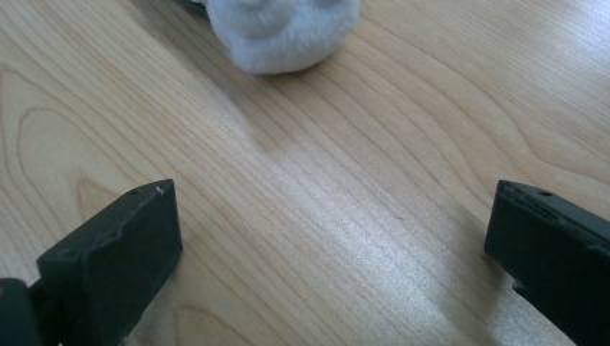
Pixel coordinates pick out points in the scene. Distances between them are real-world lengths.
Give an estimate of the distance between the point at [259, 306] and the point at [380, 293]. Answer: 36 millimeters
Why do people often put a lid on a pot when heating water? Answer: A lid keeps heat in, so the water boils sooner.
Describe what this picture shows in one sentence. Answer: Two dark gripper fingers are open above a light wood-grain surface, with a pale, fluffy object partly visible at the top edge.
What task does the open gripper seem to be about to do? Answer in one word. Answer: Grasping
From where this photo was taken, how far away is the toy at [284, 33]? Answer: 99 millimeters
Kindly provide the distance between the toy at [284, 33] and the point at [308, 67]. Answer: 22 millimeters
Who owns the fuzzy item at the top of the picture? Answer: The photo gives no sign of who owns it, so I can't tell.
